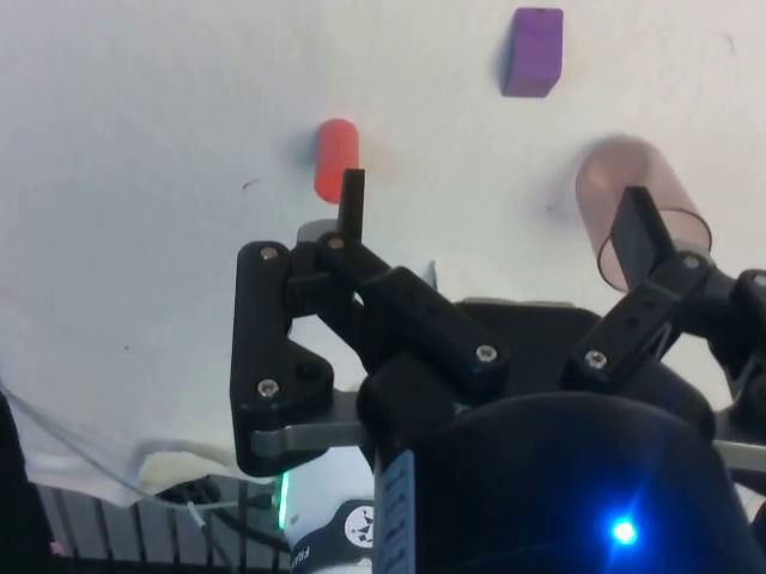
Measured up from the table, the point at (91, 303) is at 0.000 m.
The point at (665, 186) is 0.063 m above the table.
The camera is 0.452 m above the table.
